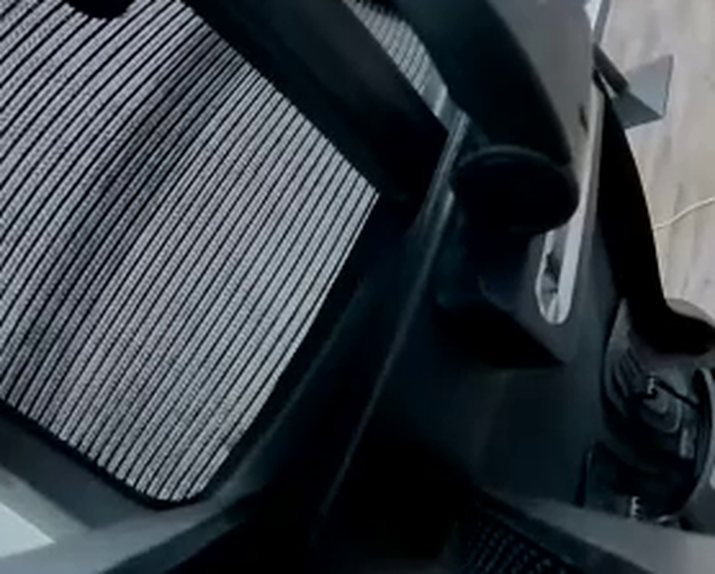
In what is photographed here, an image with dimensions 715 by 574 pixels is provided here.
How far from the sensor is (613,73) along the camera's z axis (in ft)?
4.724

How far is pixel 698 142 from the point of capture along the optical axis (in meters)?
1.096

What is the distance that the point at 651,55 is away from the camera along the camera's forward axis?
4.766 ft

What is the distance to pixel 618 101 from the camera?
151.7cm

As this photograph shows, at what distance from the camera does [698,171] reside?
106.0 cm

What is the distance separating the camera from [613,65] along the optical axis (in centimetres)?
141.7
